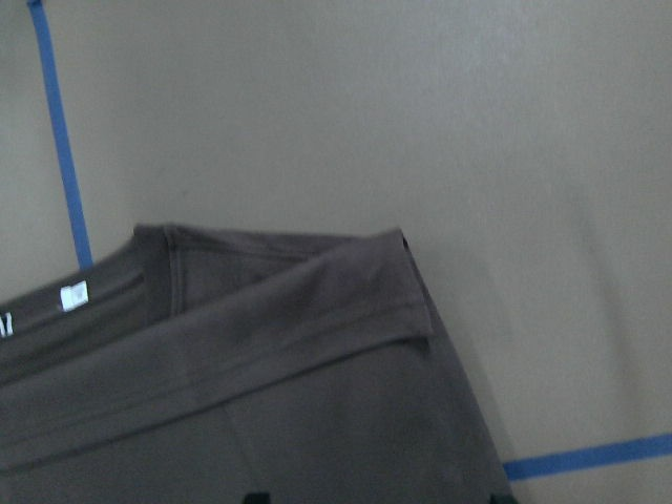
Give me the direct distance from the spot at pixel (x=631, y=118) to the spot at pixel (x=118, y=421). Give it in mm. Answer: It comes to 323 millimetres.
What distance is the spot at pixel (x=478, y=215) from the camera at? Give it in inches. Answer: It's 9.9 inches away.
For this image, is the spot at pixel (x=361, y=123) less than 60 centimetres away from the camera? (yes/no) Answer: yes
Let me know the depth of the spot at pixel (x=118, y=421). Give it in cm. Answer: Somewhere near 28.4 centimetres.
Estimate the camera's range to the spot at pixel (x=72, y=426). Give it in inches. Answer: Close to 11.4 inches.
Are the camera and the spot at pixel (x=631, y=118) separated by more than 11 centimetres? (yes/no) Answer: yes
